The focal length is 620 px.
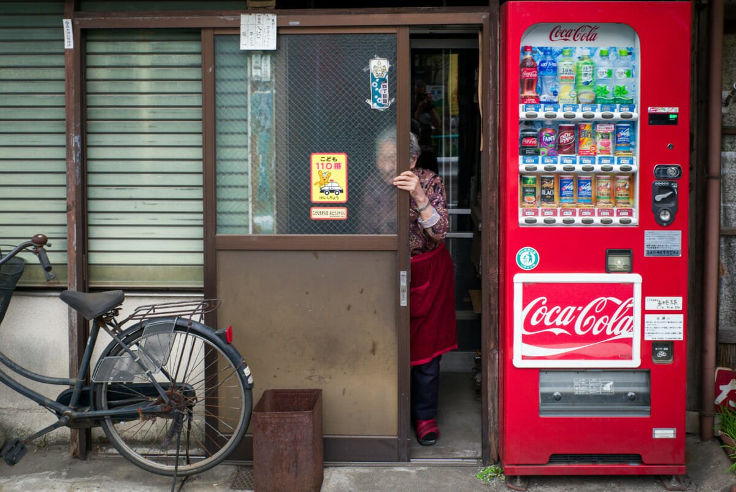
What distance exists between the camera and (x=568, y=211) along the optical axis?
11.9 ft

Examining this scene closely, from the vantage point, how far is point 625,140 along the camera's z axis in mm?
3648

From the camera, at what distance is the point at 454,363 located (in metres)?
5.79

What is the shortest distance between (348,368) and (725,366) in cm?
256

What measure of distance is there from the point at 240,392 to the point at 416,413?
1.28 m

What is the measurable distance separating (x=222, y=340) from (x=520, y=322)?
175 centimetres

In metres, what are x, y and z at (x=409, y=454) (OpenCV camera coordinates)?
(0.27, 1.35, 4.02)

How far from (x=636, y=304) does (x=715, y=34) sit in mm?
1780

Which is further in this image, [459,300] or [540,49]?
[459,300]

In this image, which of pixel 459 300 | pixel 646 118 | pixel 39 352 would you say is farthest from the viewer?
pixel 459 300

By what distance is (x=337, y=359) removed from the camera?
398cm

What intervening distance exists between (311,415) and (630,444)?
1.91 metres

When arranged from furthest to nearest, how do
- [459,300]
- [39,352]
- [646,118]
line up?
[459,300], [39,352], [646,118]

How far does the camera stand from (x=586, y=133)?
3.67 meters

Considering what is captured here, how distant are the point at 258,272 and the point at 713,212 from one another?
115 inches

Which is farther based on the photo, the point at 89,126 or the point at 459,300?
the point at 459,300

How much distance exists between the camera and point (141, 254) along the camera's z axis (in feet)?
13.8

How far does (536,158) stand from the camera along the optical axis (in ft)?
11.8

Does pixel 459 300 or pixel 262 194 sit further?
pixel 459 300

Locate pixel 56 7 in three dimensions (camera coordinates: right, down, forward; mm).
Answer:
(-2071, -1589, 4137)

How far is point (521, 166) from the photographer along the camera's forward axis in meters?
3.57

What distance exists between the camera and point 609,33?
361 cm

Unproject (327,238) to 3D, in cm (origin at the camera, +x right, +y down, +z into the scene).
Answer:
(-25, -4, 392)
